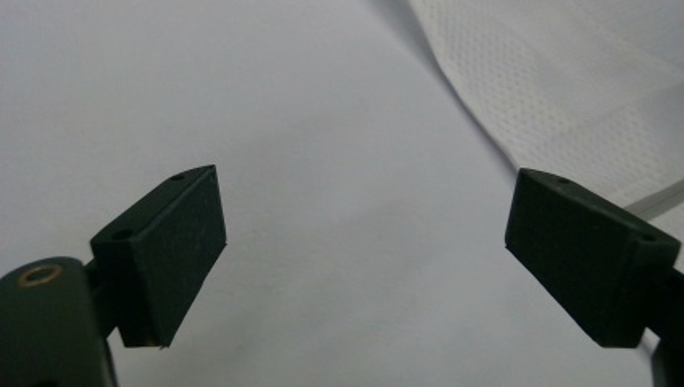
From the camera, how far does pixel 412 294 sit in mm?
164

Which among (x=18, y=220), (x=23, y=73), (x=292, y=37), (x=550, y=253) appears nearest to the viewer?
(x=550, y=253)

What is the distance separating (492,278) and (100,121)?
0.215m

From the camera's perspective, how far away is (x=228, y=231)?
0.163 metres

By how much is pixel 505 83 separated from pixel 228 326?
0.243 metres

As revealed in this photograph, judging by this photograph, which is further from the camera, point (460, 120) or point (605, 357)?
point (460, 120)

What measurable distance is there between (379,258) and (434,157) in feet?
0.249

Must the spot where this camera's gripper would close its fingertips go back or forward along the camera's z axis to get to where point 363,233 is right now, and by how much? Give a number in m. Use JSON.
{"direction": "forward", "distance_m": 0.064}

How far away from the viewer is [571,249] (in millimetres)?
80

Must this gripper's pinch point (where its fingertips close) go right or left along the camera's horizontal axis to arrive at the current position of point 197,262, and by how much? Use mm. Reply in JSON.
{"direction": "left", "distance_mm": 45}

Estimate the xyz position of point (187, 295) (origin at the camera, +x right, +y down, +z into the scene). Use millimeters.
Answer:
(-36, 24, 81)

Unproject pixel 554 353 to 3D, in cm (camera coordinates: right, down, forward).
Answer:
(9.9, 7.5, 16.2)

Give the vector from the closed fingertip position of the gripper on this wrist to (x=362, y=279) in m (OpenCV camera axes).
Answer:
(-0.001, 0.038, 0.051)

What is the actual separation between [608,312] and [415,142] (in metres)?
0.152

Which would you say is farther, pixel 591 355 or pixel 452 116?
pixel 452 116

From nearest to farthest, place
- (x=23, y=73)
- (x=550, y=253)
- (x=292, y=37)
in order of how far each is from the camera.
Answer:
(x=550, y=253)
(x=23, y=73)
(x=292, y=37)

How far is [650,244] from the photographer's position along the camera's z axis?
6.6 cm

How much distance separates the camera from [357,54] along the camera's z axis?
0.799ft

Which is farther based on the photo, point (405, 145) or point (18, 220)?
point (405, 145)

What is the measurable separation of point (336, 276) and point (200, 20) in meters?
0.191

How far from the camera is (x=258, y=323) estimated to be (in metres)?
0.146

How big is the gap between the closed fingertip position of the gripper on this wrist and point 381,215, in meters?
0.072

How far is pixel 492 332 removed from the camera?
0.162 meters

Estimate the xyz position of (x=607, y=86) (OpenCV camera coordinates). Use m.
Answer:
(0.213, -0.086, 0.278)

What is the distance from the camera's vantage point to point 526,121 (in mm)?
239

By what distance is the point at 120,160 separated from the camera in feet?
0.556

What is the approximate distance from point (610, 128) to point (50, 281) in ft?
1.040
